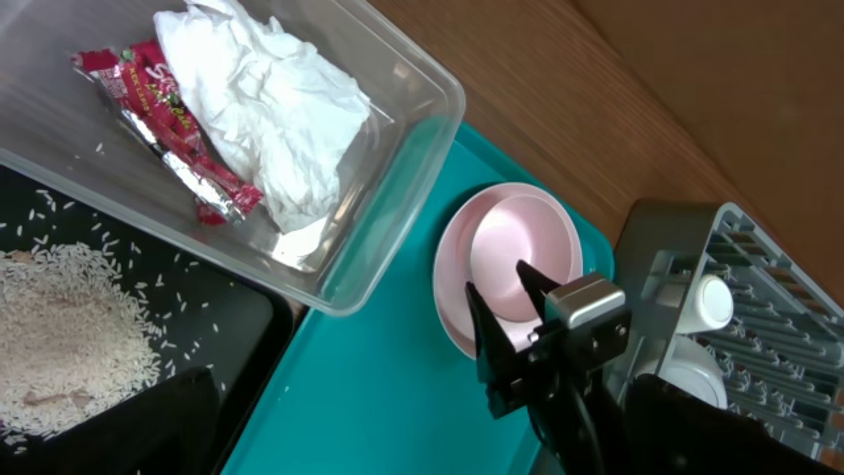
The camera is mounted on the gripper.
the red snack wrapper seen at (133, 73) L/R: Left
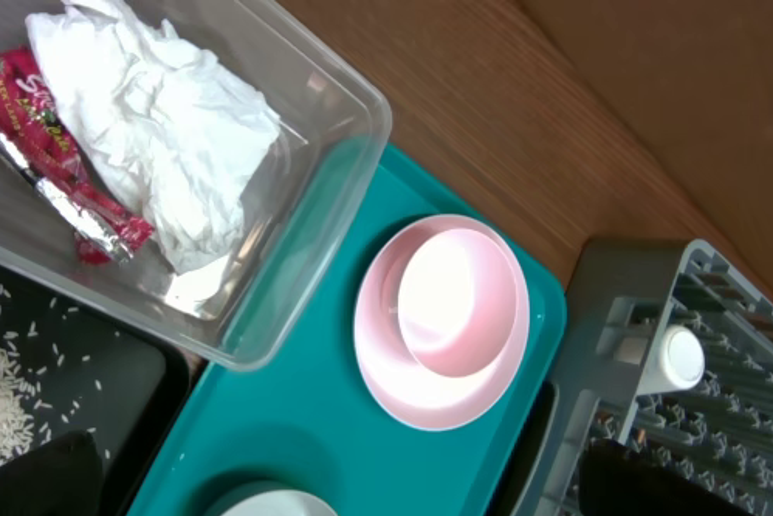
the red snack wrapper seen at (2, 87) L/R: Left
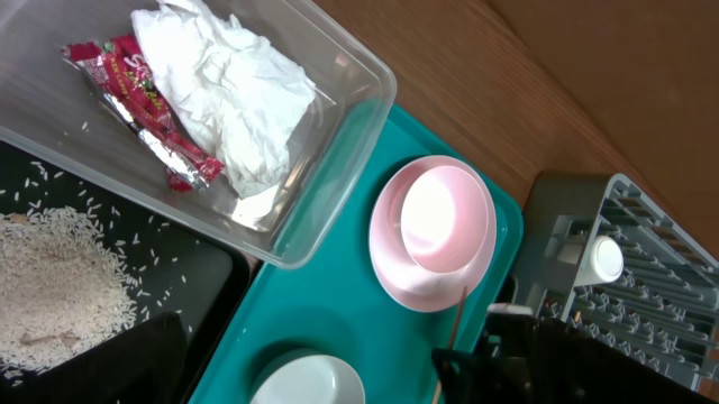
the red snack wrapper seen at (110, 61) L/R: Left
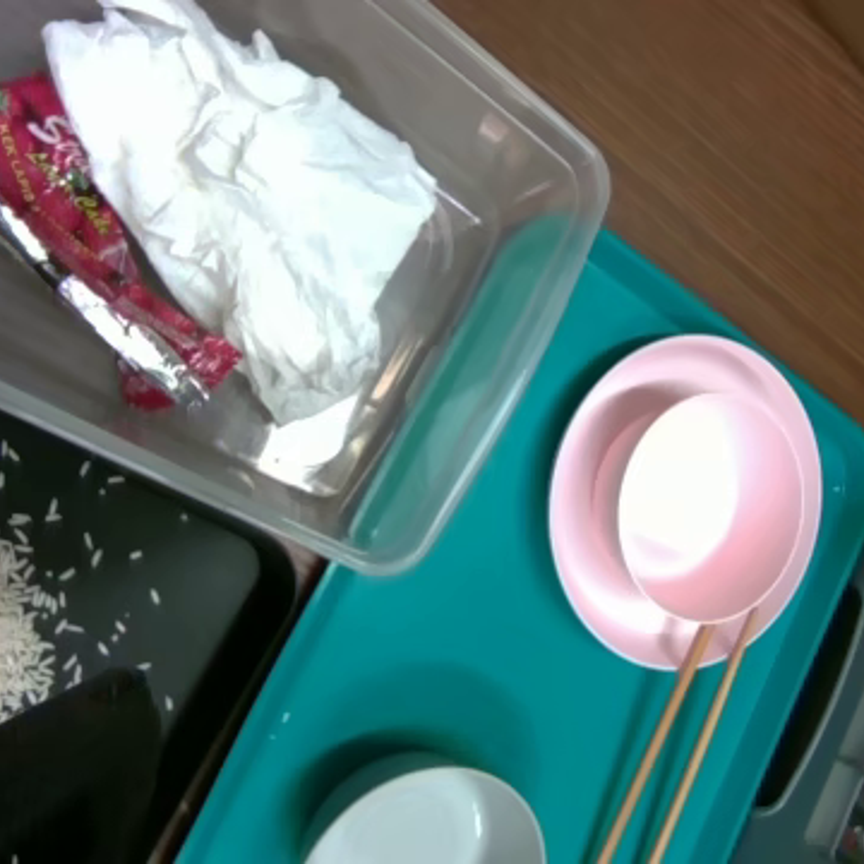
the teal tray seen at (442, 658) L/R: Left
